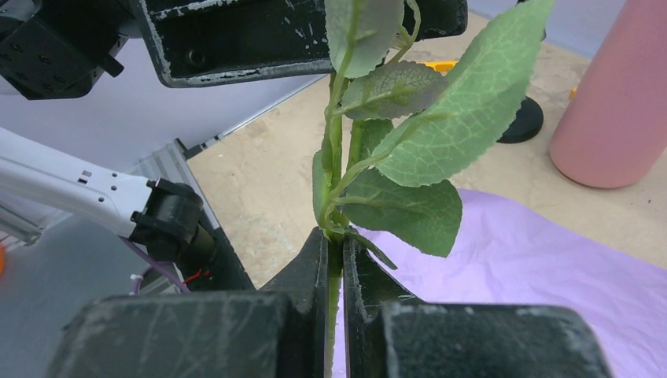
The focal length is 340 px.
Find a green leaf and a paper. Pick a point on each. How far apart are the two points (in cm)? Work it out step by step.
Green leaf: pixel (450, 139), depth ≈ 8.3 cm
Paper: pixel (520, 261), depth ≈ 43.1 cm
Gap in the image plane ≈ 22.6 cm
Depth gap = 43.1 - 8.3 = 34.8 cm
Total distance = sqrt(gap in the image plane^2 + depth gap^2) = sqrt(22.6^2 + 34.8^2) = 41.5 cm
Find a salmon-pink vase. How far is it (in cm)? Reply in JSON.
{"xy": [607, 147], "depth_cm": 41.3}
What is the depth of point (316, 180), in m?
0.120
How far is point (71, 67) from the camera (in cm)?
20.7
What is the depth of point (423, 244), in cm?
10.6
